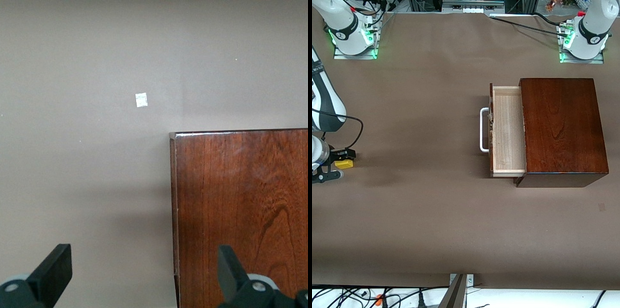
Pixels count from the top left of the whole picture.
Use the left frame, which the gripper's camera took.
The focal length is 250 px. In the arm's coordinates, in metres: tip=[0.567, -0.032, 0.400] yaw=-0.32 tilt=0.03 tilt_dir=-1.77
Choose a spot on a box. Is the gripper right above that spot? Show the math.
Box: pixel (261, 212)
Where the gripper would land: (155, 163)
Error right in the picture ≈ 0.160 m
Error up in the picture ≈ -0.046 m
Picture right, in the arm's axes = (cos(yaw), sin(yaw)) = (cos(-0.32), sin(-0.32)) = (0.949, -0.315)
Picture up, in the arm's axes = (-sin(yaw), cos(yaw)) = (0.315, 0.949)
Move = error right × picture right + error up × picture up = 0.160 × (0.949, -0.315) + (-0.046) × (0.315, 0.949) = (0.137, -0.094) m
Target = tip + move = (0.567, -0.032) + (0.137, -0.094) = (0.704, -0.126) m
Length of the move = √(0.137² + (-0.094)²) = 0.166 m
Lined up (within 0.02 m)? 0.166 ≥ 0.02, so no
